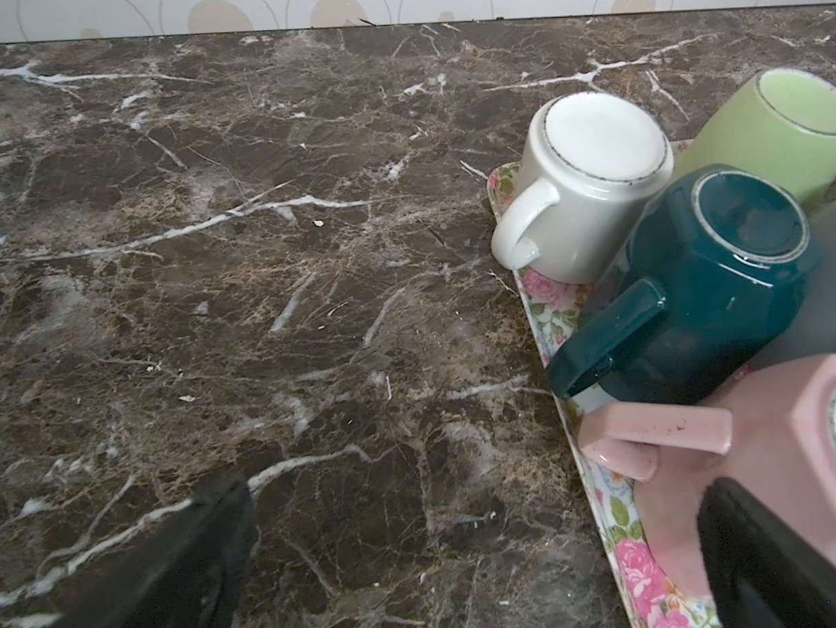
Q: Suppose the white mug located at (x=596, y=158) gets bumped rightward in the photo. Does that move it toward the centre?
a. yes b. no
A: b
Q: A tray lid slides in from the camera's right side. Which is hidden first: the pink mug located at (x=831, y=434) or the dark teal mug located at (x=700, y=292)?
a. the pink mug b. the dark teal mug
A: a
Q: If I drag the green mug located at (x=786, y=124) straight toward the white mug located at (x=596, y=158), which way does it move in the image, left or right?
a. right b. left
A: b
